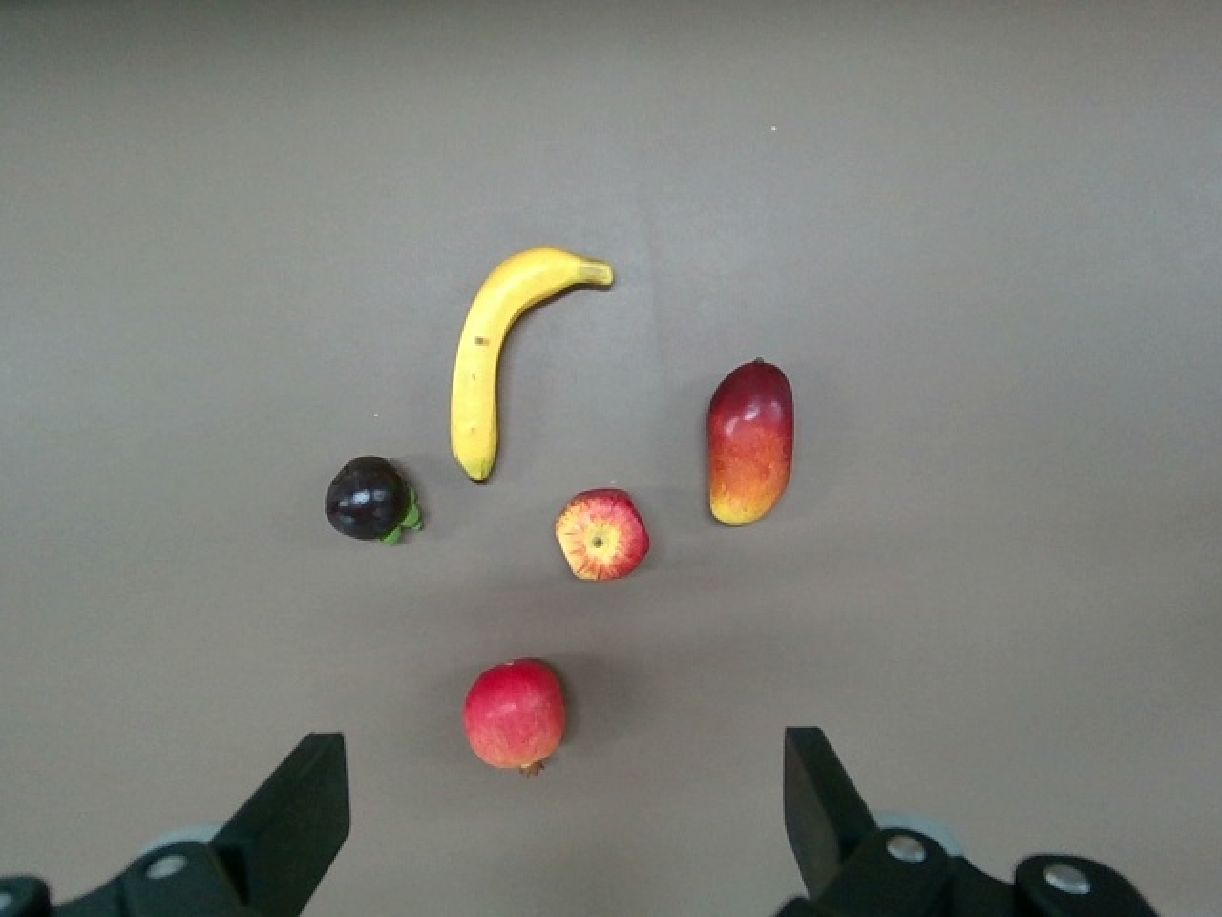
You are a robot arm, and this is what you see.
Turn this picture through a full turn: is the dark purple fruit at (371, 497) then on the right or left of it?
left

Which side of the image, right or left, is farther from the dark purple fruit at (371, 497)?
right

